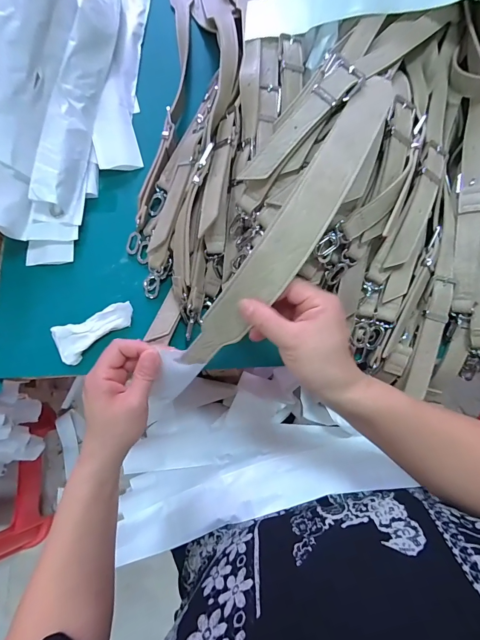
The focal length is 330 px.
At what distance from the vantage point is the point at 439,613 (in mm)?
183

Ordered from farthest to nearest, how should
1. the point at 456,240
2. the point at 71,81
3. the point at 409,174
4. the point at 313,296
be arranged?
the point at 71,81
the point at 456,240
the point at 409,174
the point at 313,296

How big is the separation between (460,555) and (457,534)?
0.019 metres

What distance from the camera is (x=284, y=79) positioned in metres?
0.405

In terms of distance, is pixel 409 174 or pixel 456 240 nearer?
pixel 409 174

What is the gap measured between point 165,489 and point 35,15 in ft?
2.064

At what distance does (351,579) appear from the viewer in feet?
0.694

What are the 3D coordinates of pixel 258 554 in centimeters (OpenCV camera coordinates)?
(1.4, 17.1, 24.2)

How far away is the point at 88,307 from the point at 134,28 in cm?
46.0

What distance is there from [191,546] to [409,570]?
0.330 meters

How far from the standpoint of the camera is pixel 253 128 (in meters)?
0.389

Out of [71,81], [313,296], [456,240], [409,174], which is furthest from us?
[71,81]

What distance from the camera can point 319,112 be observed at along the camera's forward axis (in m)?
0.327

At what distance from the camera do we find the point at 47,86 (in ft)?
1.370

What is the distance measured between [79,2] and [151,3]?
0.158 meters

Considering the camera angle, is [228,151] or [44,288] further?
[44,288]

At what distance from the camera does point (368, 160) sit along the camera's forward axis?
329 mm

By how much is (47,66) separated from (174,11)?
0.274m

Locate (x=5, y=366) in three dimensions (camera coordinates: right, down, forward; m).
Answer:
(-0.279, 0.055, 0.396)

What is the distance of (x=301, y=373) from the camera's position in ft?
0.870

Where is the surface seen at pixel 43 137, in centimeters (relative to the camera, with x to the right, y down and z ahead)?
(-24.2, -22.5, 41.0)

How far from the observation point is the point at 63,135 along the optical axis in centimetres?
42.3

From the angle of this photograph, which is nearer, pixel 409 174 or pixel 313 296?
pixel 313 296
